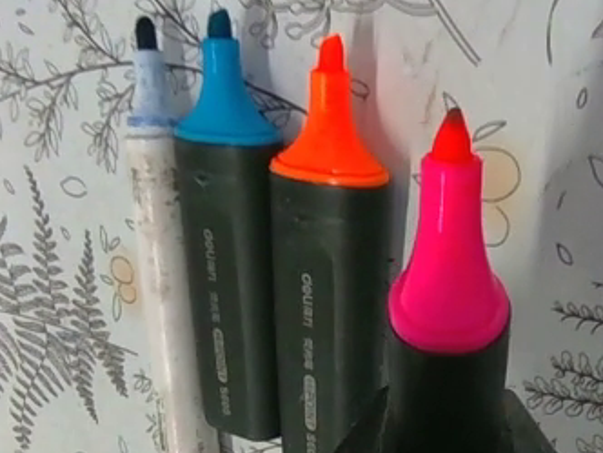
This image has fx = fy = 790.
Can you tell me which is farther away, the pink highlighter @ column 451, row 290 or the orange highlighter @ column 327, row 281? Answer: the orange highlighter
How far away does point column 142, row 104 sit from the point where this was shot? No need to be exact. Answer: about 19 cm
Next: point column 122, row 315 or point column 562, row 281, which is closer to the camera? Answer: point column 562, row 281
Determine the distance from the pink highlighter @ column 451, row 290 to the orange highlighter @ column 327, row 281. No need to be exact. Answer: about 7 cm
